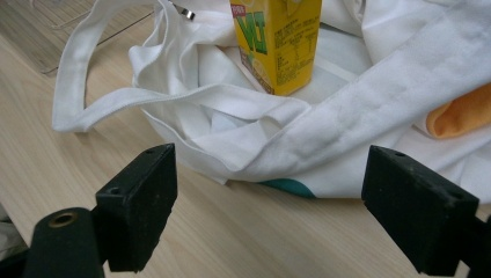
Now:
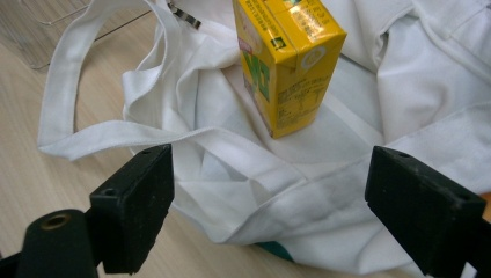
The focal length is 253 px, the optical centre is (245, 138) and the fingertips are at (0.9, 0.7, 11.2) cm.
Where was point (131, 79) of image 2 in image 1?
[137, 52]
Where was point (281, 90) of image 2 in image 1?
[277, 30]
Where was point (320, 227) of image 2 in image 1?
[333, 151]
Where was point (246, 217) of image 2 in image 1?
[260, 148]
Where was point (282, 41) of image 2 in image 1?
out of view
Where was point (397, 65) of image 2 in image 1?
[378, 16]
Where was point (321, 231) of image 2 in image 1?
[335, 155]
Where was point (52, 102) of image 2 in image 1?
[63, 95]
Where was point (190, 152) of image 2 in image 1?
[199, 115]
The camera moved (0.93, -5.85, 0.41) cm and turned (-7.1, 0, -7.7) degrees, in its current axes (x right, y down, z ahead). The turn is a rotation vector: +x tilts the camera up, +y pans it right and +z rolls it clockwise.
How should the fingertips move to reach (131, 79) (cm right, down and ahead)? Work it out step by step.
Match in image 1: (137, 52)
Lens distortion: small
With the camera's turn undone = (137, 52) rotated by (7.1, 0, 7.7) degrees = (146, 1)
Shift in y = 1 − 79 = -78 px
Pixels from centre = 1 − 138 = -137 px
Depth = (focal length × move down − pixels from centre × move ahead) / shift = (253 × (-5.85) − (-137) × 0.41) / (-78) = (-1480.05 − (-56.17)) / (-78) = -1423.88 / (-78) = 18.3 cm
Right of the camera = (x − centre x) × depth / focal length = (131 − 245) × 18.3 / 253 = -8.2 cm
Down from the camera = (y − centre y) × depth / focal length = (79 − 138) × 18.3 / 253 = -4.3 cm
From the fingertips = (right, down, depth) − fingertips = (-8.2, -4.3, 18.3) − (0.9, 0.7, 11.2) = (-9.1, -5.0, 7.1) cm
Would the fingertips close on that exact spot? no
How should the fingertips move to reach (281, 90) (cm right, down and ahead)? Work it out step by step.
Match in image 1: (277, 30)
Lens distortion: small
With the camera's turn undone = (277, 30) rotated by (7.1, 0, 7.7) degrees = (296, -3)
Shift in y = -3 − 90 = -93 px
Pixels from centre = -3 − 138 = -141 px
Depth = (focal length × move down − pixels from centre × move ahead) / shift = (253 × (-5.85) − (-141) × 0.41) / (-93) = (-1480.05 − (-57.81)) / (-93) = -1422.24 / (-93) = 15.3 cm
Right of the camera = (x − centre x) × depth / focal length = (281 − 245) × 15.3 / 253 = 2.2 cm
Down from the camera = (y − centre y) × depth / focal length = (90 − 138) × 15.3 / 253 = -2.9 cm
From the fingertips = (right, down, depth) − fingertips = (2.2, -2.9, 15.3) − (0.9, 0.7, 11.2) = (1.3, -3.6, 4.1) cm
Would the fingertips close on that exact spot? no
